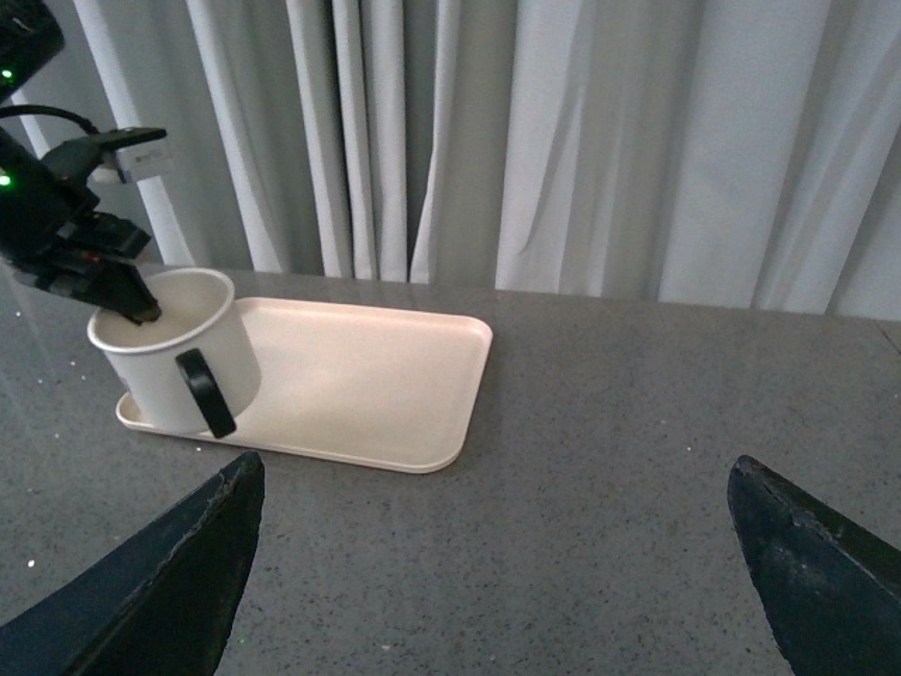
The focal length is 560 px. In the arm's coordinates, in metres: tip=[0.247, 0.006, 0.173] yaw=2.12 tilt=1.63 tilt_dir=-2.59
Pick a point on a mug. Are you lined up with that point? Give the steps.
Mug: at (186, 365)
Going straight down, the gripper lands: below the picture
Error right in the picture ≈ -0.181 m
Error up in the picture ≈ 0.233 m
Picture right, in the arm's axes = (cos(yaw), sin(yaw)) = (cos(2.12), sin(2.12)) = (-0.522, 0.853)
Picture up, in the arm's axes = (-sin(yaw), cos(yaw)) = (-0.853, -0.522)
Move = error right × picture right + error up × picture up = -0.181 × (-0.522, 0.853) + 0.233 × (-0.853, -0.522) = (-0.104, -0.276) m
Target = tip + move = (0.247, 0.006) + (-0.104, -0.276) = (0.143, -0.270) m
Length of the move = √((-0.104)² + (-0.276)²) = 0.295 m
Lined up (within 0.02 m)? 0.295 ≥ 0.02, so no
